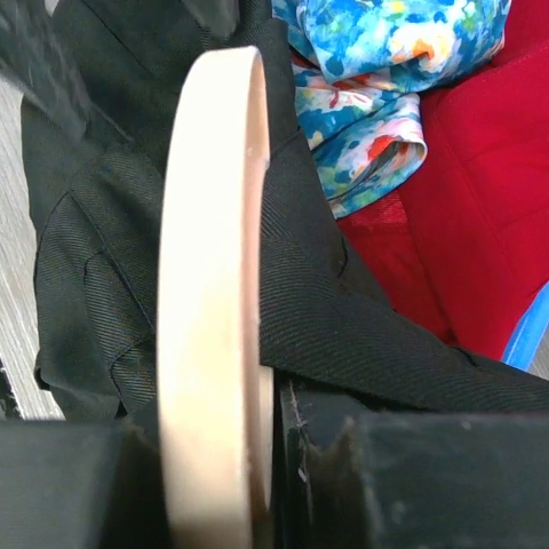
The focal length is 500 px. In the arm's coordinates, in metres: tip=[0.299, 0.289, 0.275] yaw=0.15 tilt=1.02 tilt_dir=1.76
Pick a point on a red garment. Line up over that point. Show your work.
Red garment: pixel (540, 130)
Spot straight below the gripper: (256, 340)
Gap right in the image ≈ 0.140 m
Gap up in the image ≈ 0.108 m
Image right, in the arm's axes = (cos(yaw), sin(yaw)) = (cos(0.15), sin(0.15)) = (0.989, 0.149)
Image up, in the arm's axes = (-sin(yaw), cos(yaw)) = (-0.149, 0.989)
Move = gap right × image right + gap up × image up = 0.140 × (0.989, 0.149) + 0.108 × (-0.149, 0.989) = (0.122, 0.128) m
Goal = tip + move = (0.299, 0.289) + (0.122, 0.128) = (0.421, 0.417) m
Length of the move = √(0.122² + 0.128²) = 0.177 m
Lined up before the move (within 0.02 m)? 0.177 ≥ 0.02, so no
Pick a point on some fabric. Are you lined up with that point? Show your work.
Fabric: pixel (384, 48)
Spot straight below the gripper: (256, 340)
Gap right in the image ≈ 0.060 m
Gap up in the image ≈ 0.151 m
Image right, in the arm's axes = (cos(yaw), sin(yaw)) = (cos(0.15), sin(0.15)) = (0.989, 0.149)
Image up, in the arm's axes = (-sin(yaw), cos(yaw)) = (-0.149, 0.989)
Move = gap right × image right + gap up × image up = 0.060 × (0.989, 0.149) + 0.151 × (-0.149, 0.989) = (0.037, 0.158) m
Goal = tip + move = (0.299, 0.289) + (0.037, 0.158) = (0.336, 0.447) m
Length of the move = √(0.037² + 0.158²) = 0.162 m
Lined up (within 0.02 m)? 0.162 ≥ 0.02, so no
